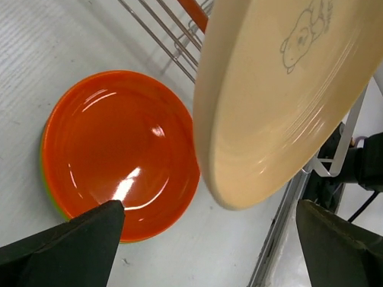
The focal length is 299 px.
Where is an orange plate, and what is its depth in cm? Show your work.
Position in the image: (118, 151)
Endpoints: (47, 119), (196, 187)
Apparent size = √((196 - 47)² + (187 - 119)²) = 164 px
Real size ≈ 15.2 cm
Distance = focal length × real size / apparent size = 299 × 15.2 / 164 = 27.7 cm
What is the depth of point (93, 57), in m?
0.27
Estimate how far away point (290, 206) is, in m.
0.48
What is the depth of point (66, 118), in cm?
23.1
